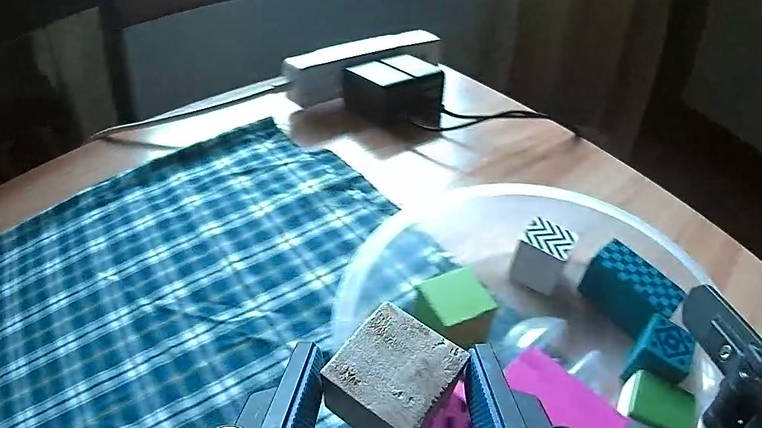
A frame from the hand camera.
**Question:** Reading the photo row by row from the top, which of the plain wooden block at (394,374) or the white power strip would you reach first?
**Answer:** The white power strip.

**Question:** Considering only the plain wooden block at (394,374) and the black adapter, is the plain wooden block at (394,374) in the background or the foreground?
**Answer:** The foreground.

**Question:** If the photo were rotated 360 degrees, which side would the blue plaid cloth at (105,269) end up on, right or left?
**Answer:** Left.

